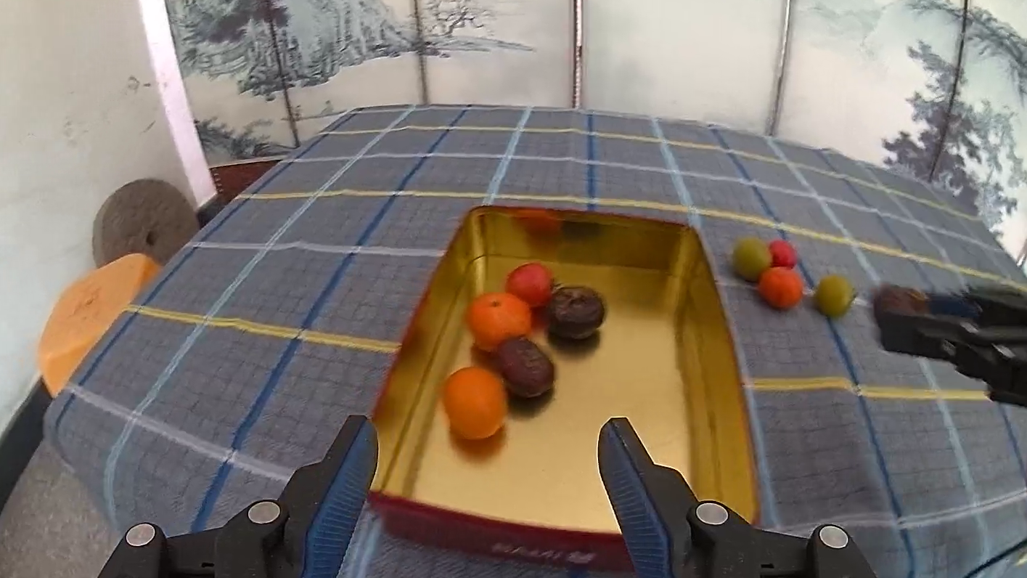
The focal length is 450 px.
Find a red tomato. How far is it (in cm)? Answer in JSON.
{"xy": [529, 282], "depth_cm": 30.0}
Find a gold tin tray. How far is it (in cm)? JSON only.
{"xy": [658, 364], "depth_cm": 27.1}
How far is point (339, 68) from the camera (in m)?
1.189
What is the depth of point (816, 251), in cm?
36.0
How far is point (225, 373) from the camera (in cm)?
28.1
